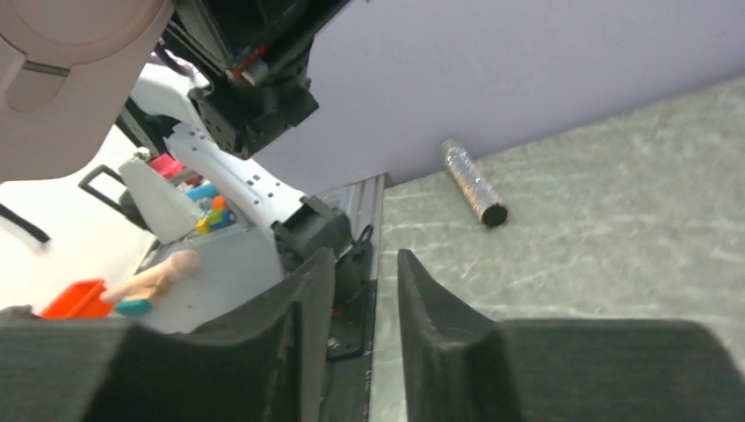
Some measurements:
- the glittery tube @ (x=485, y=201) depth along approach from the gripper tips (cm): 26.2
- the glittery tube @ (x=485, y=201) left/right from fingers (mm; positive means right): +149
